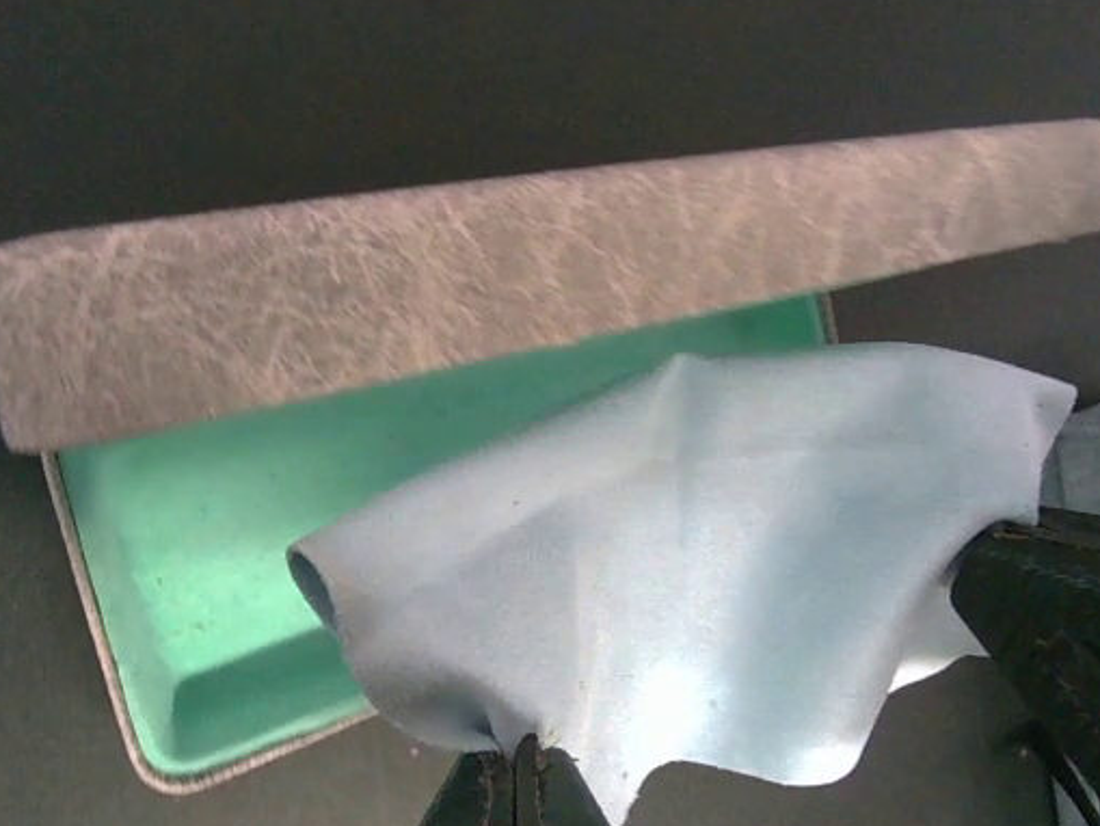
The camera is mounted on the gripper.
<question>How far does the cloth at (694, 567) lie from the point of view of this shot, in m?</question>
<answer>0.13 m</answer>
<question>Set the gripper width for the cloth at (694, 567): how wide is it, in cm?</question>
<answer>7 cm</answer>
